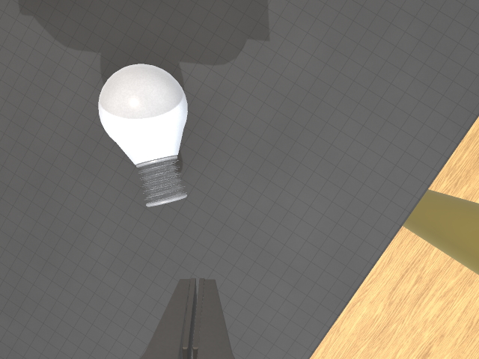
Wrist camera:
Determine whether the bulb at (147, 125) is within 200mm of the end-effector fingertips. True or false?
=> true
